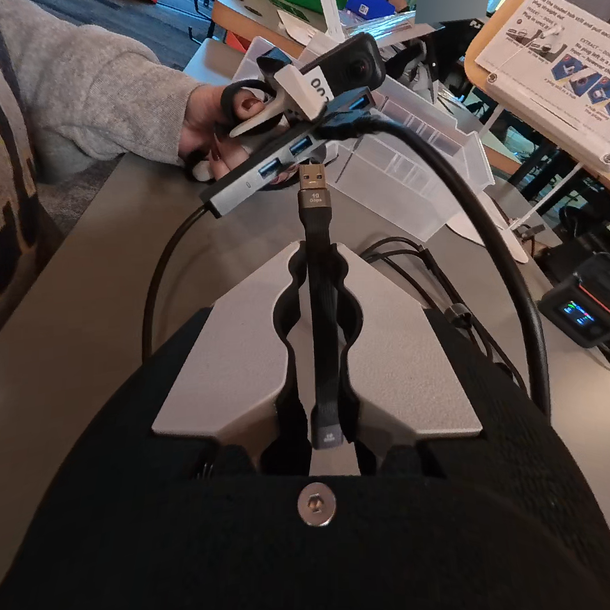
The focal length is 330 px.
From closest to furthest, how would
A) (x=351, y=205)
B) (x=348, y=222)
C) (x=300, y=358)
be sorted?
(x=300, y=358)
(x=348, y=222)
(x=351, y=205)

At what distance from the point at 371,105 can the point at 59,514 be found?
19.6 centimetres

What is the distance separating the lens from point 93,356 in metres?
0.178

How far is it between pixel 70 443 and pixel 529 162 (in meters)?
0.979

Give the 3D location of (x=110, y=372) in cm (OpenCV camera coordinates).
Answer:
(-9.7, 3.3, 17.6)

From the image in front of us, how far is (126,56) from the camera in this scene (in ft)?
0.796

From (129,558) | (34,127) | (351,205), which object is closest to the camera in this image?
(129,558)

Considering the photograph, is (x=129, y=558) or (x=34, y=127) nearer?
(x=129, y=558)

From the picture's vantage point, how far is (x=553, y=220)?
8.972ft

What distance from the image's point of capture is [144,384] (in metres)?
0.078

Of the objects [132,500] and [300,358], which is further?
[300,358]

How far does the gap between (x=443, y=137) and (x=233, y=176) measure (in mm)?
444

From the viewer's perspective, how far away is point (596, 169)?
1.295 ft

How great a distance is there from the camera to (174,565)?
49mm

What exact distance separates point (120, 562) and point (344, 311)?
0.075 metres

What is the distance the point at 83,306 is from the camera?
190mm

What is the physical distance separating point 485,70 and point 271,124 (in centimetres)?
41.7

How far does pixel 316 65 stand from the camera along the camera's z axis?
0.901ft

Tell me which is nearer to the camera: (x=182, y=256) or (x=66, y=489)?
(x=66, y=489)

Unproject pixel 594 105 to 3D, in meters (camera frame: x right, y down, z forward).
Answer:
(0.373, -0.257, 0.384)

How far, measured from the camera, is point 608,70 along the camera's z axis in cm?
37.3

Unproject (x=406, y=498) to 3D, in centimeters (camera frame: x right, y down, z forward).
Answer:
(1.6, 2.9, 5.3)

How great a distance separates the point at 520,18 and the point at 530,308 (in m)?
0.571
